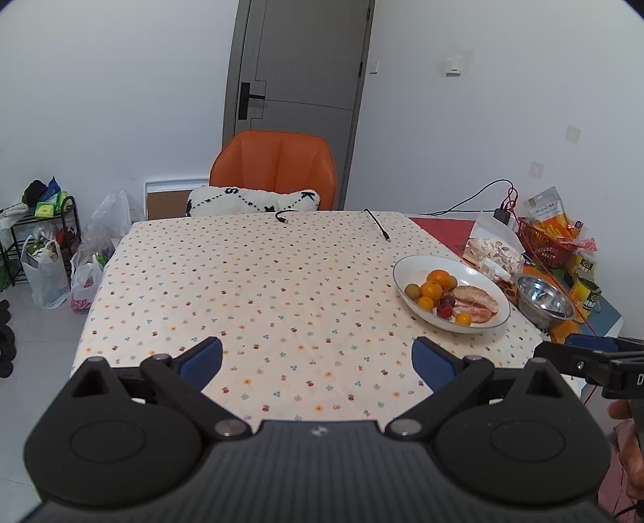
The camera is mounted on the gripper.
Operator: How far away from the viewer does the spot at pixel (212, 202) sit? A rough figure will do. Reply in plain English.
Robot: 38 in, roughly.
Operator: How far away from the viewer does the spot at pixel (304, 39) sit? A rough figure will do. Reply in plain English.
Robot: 58 in, roughly.
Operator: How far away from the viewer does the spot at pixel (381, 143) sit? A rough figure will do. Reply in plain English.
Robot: 66 in, roughly.
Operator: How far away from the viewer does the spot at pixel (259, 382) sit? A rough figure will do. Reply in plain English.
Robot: 12 in, roughly.
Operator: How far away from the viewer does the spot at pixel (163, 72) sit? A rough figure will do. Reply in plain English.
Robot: 51 in, roughly.
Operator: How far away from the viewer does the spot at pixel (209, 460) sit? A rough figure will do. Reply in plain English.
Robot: 2 in, roughly.
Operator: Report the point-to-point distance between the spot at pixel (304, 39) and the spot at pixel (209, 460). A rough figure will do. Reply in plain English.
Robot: It comes to 81 in.
